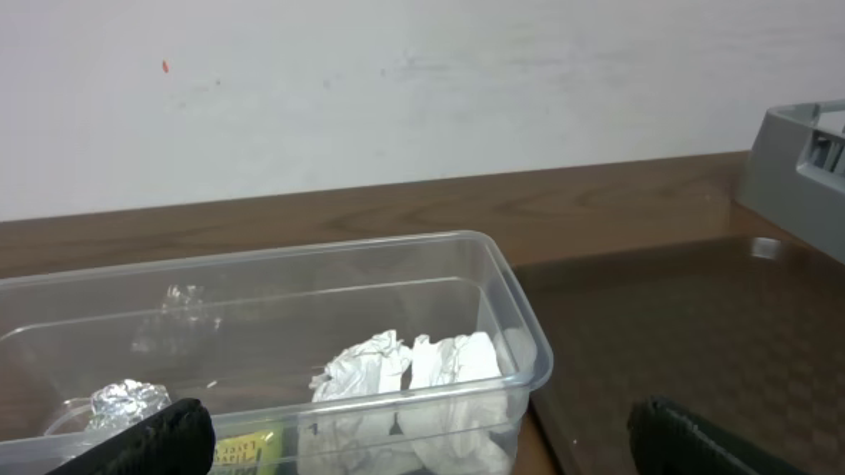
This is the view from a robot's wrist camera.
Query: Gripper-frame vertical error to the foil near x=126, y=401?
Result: 14.3 centimetres down
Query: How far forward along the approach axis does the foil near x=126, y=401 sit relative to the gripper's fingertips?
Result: 15.6 centimetres
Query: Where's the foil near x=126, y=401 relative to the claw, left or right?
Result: left
